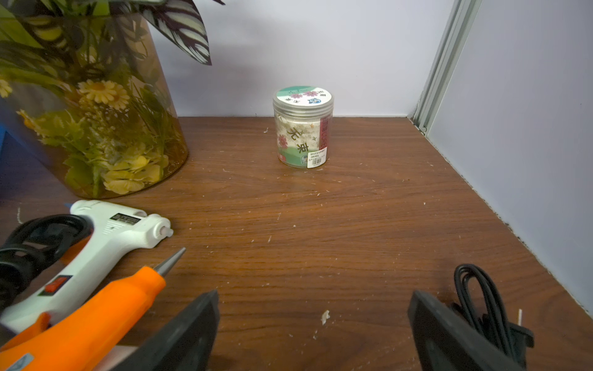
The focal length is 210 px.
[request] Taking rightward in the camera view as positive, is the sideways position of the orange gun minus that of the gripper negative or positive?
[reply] negative
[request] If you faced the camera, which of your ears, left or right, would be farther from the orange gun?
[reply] left
